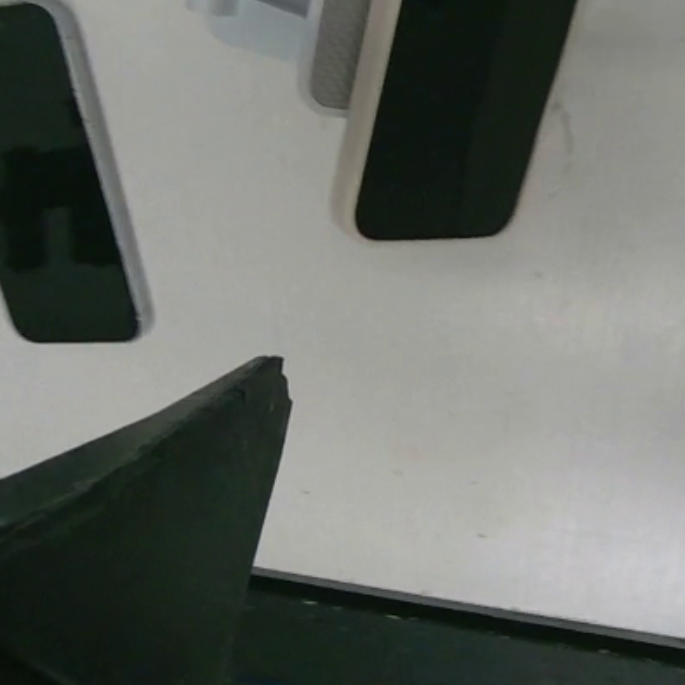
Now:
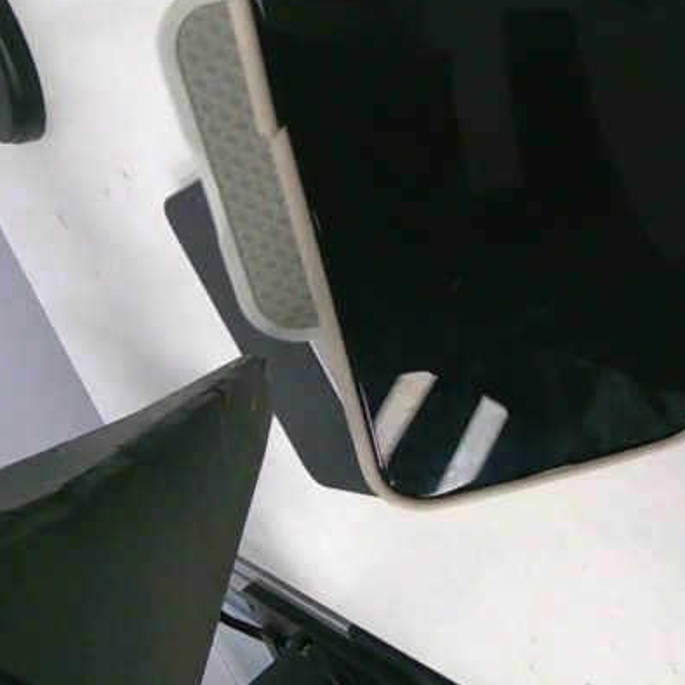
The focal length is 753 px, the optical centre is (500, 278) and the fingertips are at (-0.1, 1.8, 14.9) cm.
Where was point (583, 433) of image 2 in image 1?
[453, 220]
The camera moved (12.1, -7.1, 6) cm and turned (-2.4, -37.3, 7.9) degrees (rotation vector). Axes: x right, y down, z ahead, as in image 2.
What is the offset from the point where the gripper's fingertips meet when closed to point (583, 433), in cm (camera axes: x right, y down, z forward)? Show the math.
Same point in image 1: (453, 220)
Lens distortion: small
Without the rotation = (453, 220) rotated by (2.4, 37.3, -7.9) degrees = (989, 141)
Parallax in x = 989 − 583 = 406 px
Pixels from centre = 989 − 500 = 489 px
Depth = (focal length × move right − pixels from centre × move ahead) / parallax = (753 × 12.1 − 489 × 6) / 406 = (9111.3 − 2934) / 406 = 6177.3 / 406 = 15.2 cm
Right of the camera = (x − centre x) × depth / focal length = (583 − 500) × 15.2 / 753 = 1.7 cm
Down from the camera = (y − centre y) × depth / focal length = (433 − 278) × 15.2 / 753 = 3.1 cm
From the fingertips = (right, down, depth) − fingertips = (1.7, 3.1, 15.2) − (-0.1, 1.8, 14.9) = (1.8, 1.3, 0.3) cm
Would closing now pinch that exact spot? maybe
